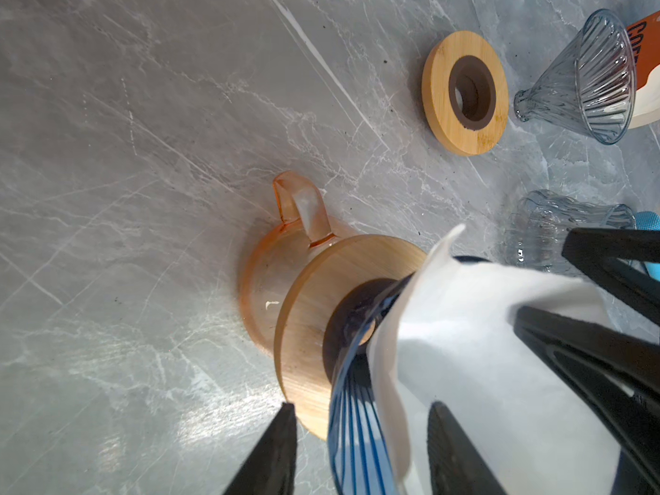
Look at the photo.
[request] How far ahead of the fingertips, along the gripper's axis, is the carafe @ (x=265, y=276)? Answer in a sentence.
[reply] The fingertips would draw level with the carafe @ (x=265, y=276) after a forward move of 13.0 centimeters.
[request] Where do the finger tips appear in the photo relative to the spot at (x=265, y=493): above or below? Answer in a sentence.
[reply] In the photo, the finger tips are above the spot at (x=265, y=493).
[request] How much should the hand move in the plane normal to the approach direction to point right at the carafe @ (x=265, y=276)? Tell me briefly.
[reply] You'd move 6.7 centimeters to the left and 3.5 centimeters down.
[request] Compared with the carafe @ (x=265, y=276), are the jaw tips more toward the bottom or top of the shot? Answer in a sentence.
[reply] The jaw tips are closer to the bottom edge than the carafe @ (x=265, y=276).
